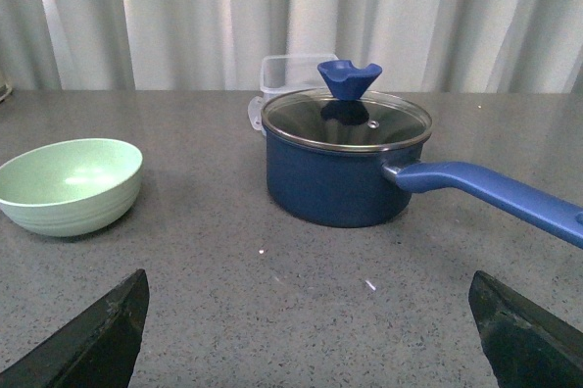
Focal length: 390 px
Depth reading at the green bowl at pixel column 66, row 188 in cm?
42
The green bowl on the left side of the tool?
Yes.
